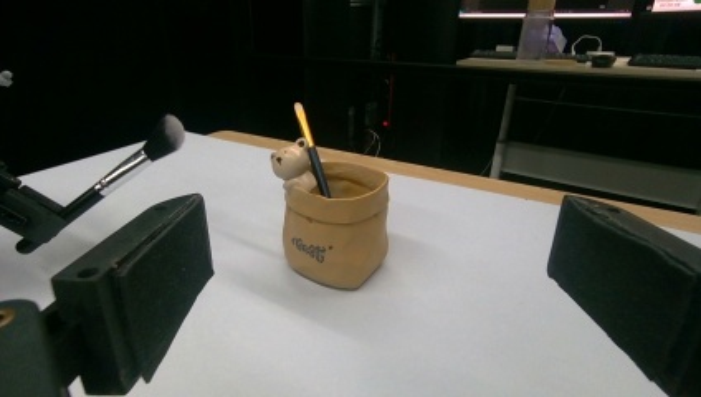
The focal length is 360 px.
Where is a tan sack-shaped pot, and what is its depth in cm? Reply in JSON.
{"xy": [334, 232], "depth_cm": 24.7}
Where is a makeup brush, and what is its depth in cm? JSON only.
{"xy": [318, 169], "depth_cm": 28.0}
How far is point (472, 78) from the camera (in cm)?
104.4
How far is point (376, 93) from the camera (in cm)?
201.9
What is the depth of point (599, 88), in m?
0.902
